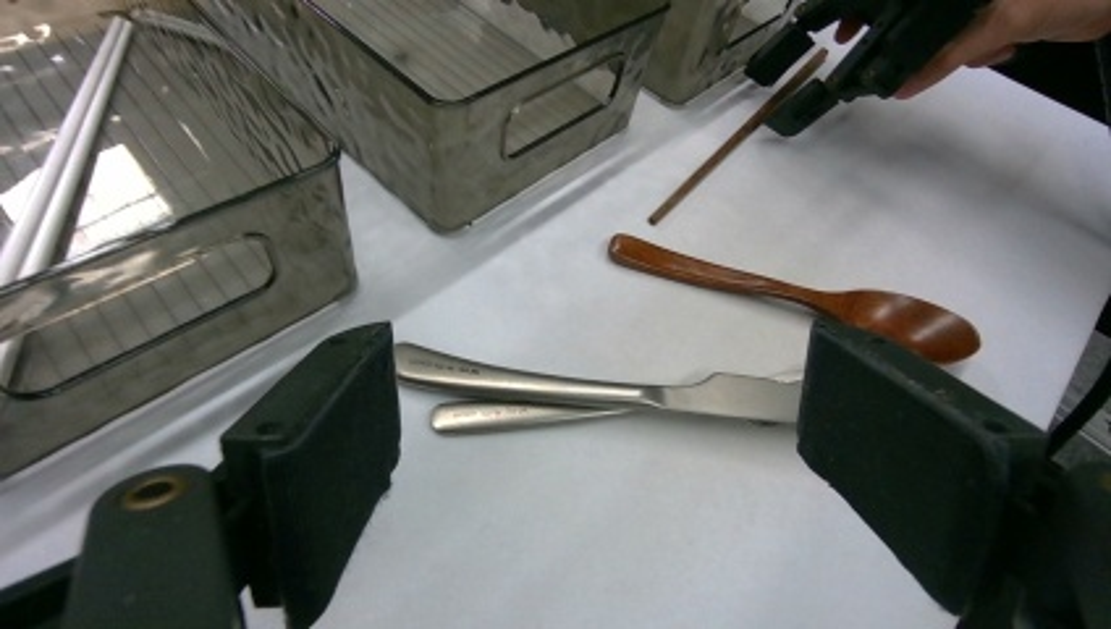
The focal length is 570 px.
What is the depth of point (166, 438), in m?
0.205
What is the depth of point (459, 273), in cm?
26.7
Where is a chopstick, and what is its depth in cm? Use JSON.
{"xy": [719, 155], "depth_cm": 34.6}
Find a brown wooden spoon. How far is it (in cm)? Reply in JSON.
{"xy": [915, 323], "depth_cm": 27.2}
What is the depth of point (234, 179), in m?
0.276
